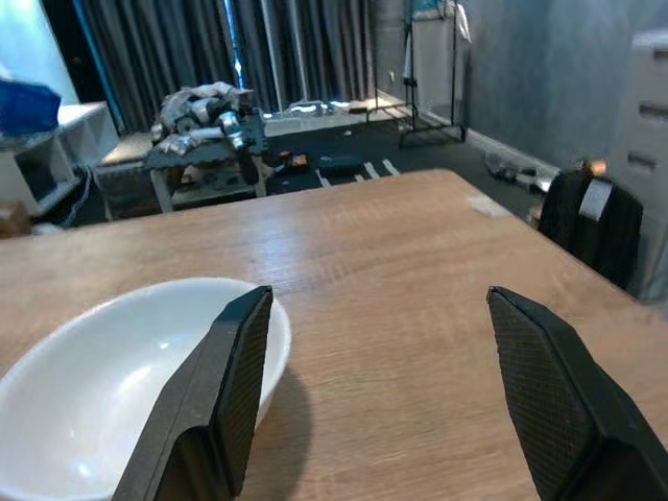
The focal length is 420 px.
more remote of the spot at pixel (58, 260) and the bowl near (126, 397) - the spot at pixel (58, 260)
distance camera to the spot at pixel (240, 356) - 7.9 cm
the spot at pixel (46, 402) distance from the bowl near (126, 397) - 4.0 cm
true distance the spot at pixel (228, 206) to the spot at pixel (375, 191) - 19.1 cm
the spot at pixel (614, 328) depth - 26.6 cm
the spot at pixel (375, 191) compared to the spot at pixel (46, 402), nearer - the spot at pixel (46, 402)
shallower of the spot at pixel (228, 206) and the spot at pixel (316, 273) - the spot at pixel (316, 273)
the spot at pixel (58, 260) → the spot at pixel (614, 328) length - 51.7 cm
